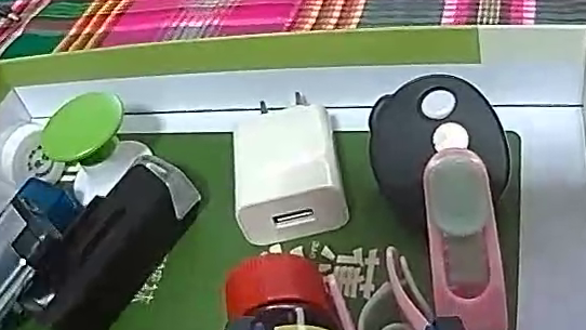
The width of the white charger is three centimetres.
The camera is separated from the white charger by nineteen centimetres.
